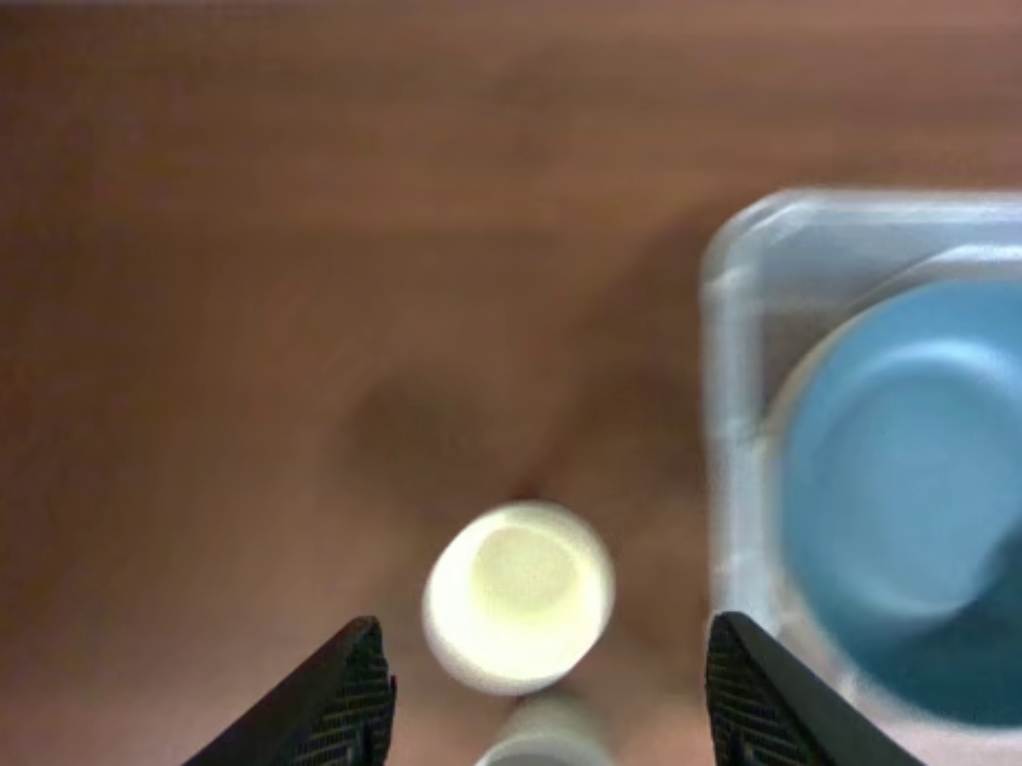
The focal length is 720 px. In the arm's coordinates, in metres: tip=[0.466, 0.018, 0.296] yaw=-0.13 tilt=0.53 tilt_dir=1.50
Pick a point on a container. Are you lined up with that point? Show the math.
Container: at (822, 252)
Spot straight below the gripper: (575, 499)
Error right in the image ≈ 0.114 m
Error up in the image ≈ 0.119 m
Image right, in the arm's axes = (cos(yaw), sin(yaw)) = (cos(-0.13), sin(-0.13)) = (0.992, -0.130)
Image up, in the arm's axes = (-sin(yaw), cos(yaw)) = (0.130, 0.992)
Move = error right × image right + error up × image up = 0.114 × (0.992, -0.130) + 0.119 × (0.130, 0.992) = (0.129, 0.103) m
Goal = tip + move = (0.466, 0.018) + (0.129, 0.103) = (0.595, 0.121) m
Length of the move = √(0.129² + 0.103²) = 0.165 m
Lined up (within 0.02 m)? 0.165 ≥ 0.02, so no
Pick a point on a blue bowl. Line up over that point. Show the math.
Blue bowl: at (987, 495)
Spot straight below the gripper: (575, 499)
Error right in the image ≈ 0.214 m
Error up in the image ≈ 0.006 m
Image right, in the arm's axes = (cos(yaw), sin(yaw)) = (cos(-0.13), sin(-0.13)) = (0.992, -0.130)
Image up, in the arm's axes = (-sin(yaw), cos(yaw)) = (0.130, 0.992)
Move = error right × image right + error up × image up = 0.214 × (0.992, -0.130) + 0.006 × (0.130, 0.992) = (0.213, -0.022) m
Goal = tip + move = (0.466, 0.018) + (0.213, -0.022) = (0.679, -0.004) m
Length of the move = √(0.213² + (-0.022)²) = 0.214 m
Lined up before the move (within 0.02 m)? 0.214 ≥ 0.02, so no
